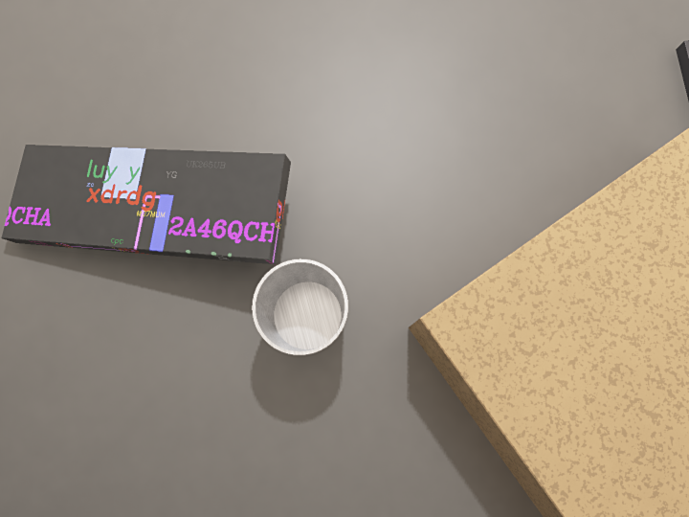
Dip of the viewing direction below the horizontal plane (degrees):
78°
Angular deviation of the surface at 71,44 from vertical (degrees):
90°
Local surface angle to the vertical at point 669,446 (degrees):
90°
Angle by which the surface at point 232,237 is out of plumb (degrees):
80°
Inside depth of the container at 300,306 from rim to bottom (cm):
5.6 cm
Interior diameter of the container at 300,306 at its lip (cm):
5.7 cm
